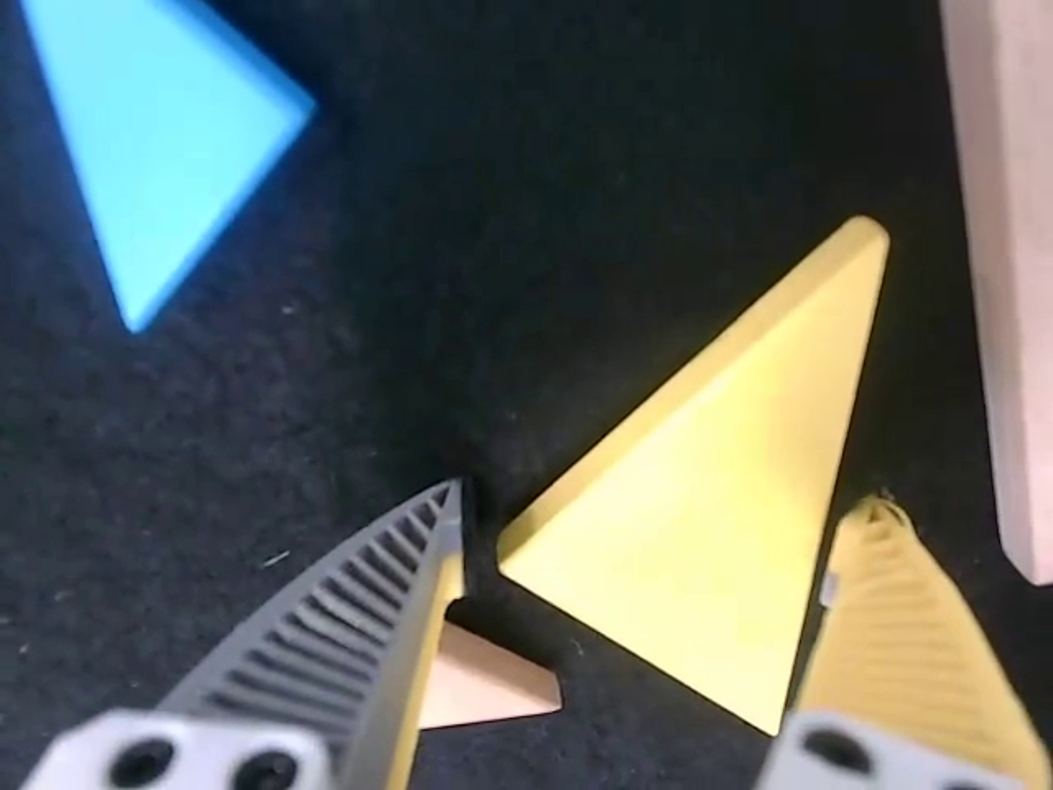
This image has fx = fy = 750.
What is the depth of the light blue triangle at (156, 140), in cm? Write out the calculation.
Physical span ≈ 2.3 cm
Opposite edges: (75, 167), (305, 92)
Span in pixels = √((305 − 75)² + (167 − 92)²) = 242 px
Depth = focal length × physical span ÷ span in pixels = 750 × 2.3 ÷ 242 = 7.1 cm
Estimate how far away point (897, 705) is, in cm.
8.1
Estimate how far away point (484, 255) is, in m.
0.086
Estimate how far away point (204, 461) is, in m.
0.099
